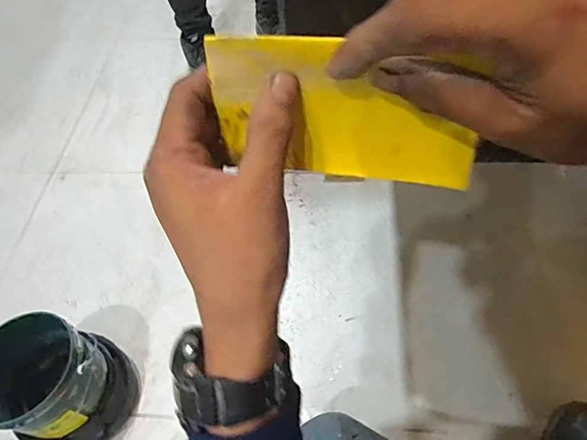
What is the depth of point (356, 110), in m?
0.225
